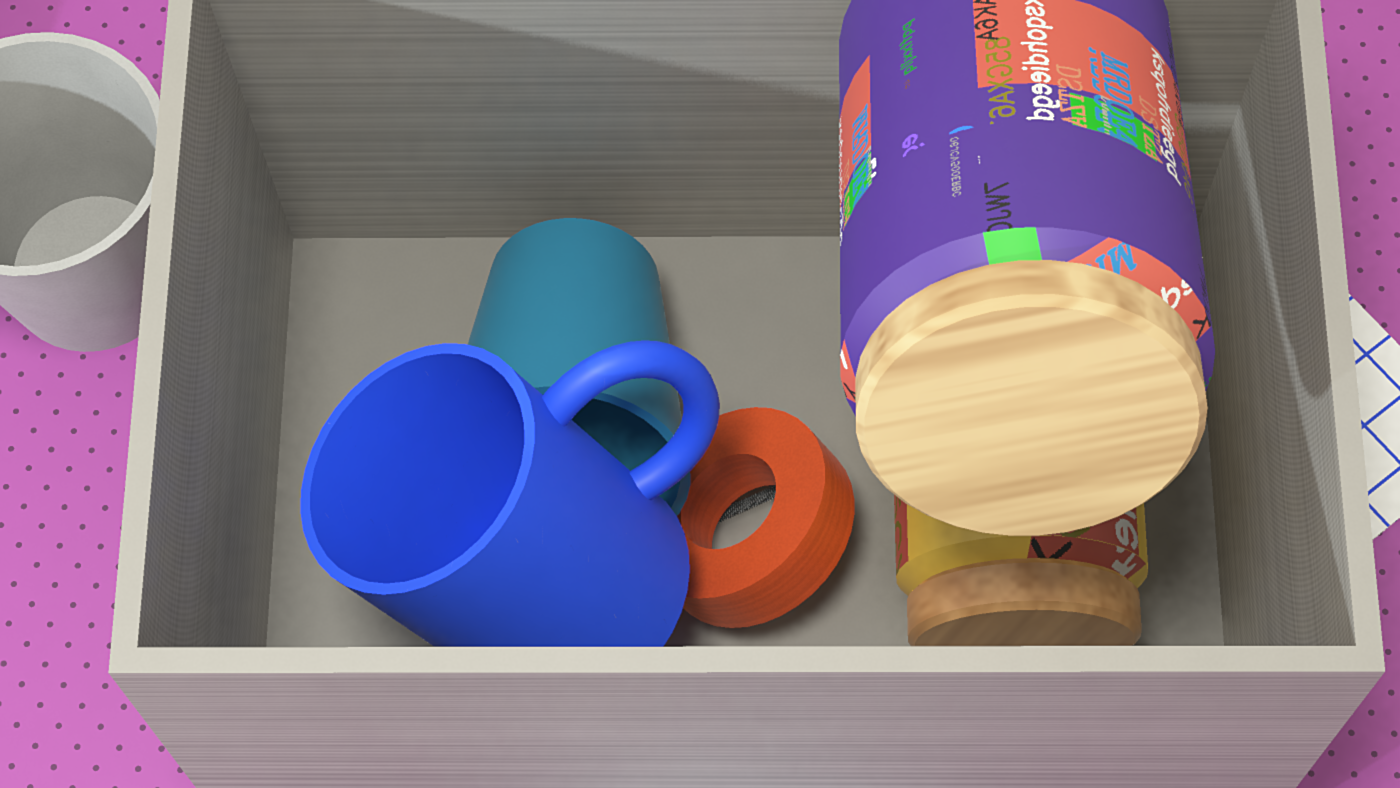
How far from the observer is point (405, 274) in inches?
33.88

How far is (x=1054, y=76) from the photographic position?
64.6 centimetres

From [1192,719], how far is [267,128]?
32.1cm

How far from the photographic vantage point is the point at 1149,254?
2.013 feet

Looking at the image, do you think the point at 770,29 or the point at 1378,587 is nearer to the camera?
the point at 770,29

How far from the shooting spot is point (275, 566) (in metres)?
0.824

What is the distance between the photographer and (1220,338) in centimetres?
81.4

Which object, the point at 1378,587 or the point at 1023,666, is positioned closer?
the point at 1023,666

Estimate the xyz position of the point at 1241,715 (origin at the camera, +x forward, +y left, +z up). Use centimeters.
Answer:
(66.9, -13.4, -8.0)

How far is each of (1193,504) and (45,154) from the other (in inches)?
14.71

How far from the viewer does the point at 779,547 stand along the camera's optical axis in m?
0.776

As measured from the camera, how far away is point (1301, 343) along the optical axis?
0.697 m

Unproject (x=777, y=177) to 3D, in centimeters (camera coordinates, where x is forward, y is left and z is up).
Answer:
(82.5, -2.4, 6.6)

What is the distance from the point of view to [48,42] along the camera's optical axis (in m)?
0.805

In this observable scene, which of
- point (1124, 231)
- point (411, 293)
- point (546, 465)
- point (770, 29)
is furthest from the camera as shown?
point (411, 293)

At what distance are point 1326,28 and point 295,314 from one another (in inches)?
13.81

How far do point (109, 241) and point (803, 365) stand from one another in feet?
0.709
